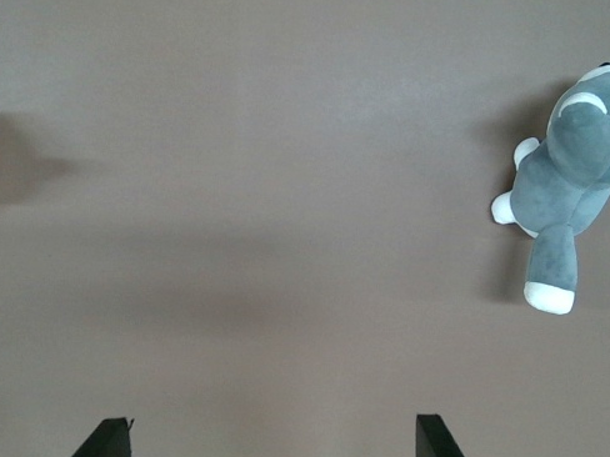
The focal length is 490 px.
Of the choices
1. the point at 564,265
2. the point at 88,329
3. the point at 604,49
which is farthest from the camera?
the point at 88,329

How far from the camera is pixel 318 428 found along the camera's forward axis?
0.684m

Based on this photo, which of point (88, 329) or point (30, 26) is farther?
point (88, 329)

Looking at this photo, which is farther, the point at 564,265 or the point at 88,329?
the point at 88,329

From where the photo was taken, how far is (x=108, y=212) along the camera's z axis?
0.644 meters

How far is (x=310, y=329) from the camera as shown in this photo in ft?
2.170

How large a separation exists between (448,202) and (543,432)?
0.363 metres

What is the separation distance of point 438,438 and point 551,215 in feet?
1.598

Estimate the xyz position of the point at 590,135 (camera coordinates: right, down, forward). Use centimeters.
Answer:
(27.8, -9.1, 47.1)

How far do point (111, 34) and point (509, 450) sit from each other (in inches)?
30.73

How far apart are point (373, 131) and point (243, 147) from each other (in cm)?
16.7

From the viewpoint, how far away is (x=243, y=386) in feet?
2.220

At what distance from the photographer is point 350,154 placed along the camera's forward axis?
62.4cm

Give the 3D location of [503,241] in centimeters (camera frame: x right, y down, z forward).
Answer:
(26.0, 1.8, 63.4)

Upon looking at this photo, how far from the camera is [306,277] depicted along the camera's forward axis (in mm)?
651

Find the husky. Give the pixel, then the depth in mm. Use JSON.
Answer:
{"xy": [583, 170], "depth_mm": 498}

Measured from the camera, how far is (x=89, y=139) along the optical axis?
2.067 ft

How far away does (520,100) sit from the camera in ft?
1.991
